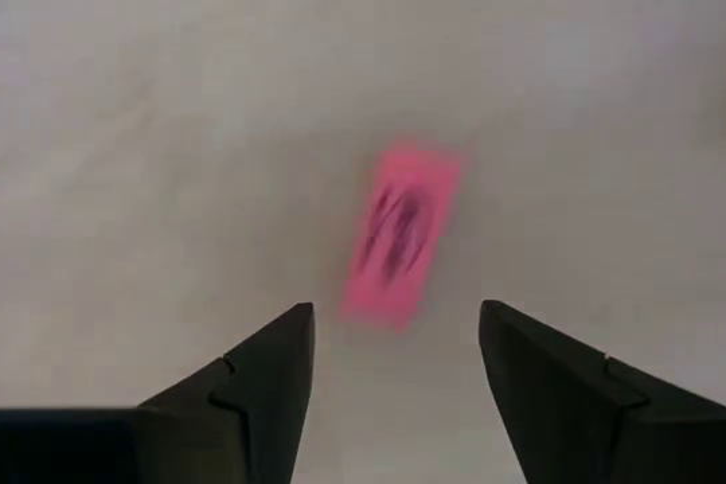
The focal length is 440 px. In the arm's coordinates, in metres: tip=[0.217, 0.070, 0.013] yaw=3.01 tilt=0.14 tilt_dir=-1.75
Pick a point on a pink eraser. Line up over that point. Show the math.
Pink eraser: at (399, 239)
Where the gripper would land: (388, 291)
Gap right in the picture ~ 0.003 m
Gap up in the picture ~ 0.016 m
Picture right, in the arm's axes = (cos(yaw), sin(yaw)) = (cos(3.01), sin(3.01)) = (-0.991, 0.131)
Picture up, in the arm's axes = (-sin(yaw), cos(yaw)) = (-0.131, -0.991)
Move = gap right * picture right + gap up * picture up = 0.003 * (-0.991, 0.131) + 0.016 * (-0.131, -0.991) = (-0.005, -0.015) m
New position = tip + move = (0.217, 0.070) + (-0.005, -0.015) = (0.212, 0.055) m
Distance to move = sqrt((-0.005)**2 + (-0.015)**2) = 0.016 m
Already lined up (within 0.02 m)? 0.016 < 0.02, so yes
